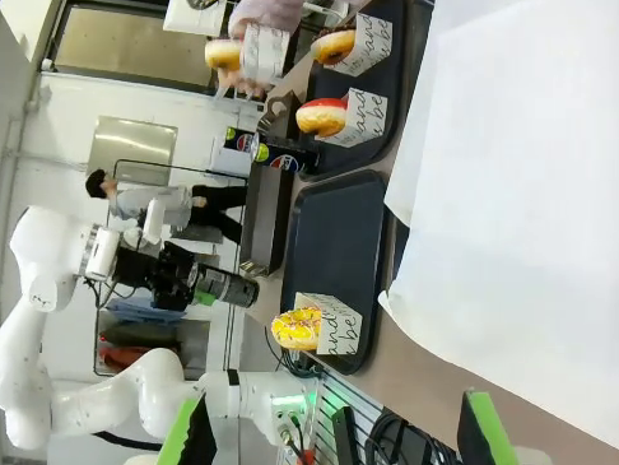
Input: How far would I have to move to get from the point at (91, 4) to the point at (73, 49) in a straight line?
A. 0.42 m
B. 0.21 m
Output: A
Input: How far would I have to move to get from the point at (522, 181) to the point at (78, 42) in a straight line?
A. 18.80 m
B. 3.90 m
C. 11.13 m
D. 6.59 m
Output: B
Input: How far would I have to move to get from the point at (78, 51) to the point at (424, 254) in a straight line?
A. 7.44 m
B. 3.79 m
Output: B
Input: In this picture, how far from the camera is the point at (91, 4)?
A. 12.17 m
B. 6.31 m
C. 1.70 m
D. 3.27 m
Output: D
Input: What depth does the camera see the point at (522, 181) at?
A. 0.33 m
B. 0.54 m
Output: A
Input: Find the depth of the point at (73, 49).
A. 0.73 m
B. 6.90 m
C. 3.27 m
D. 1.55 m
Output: C
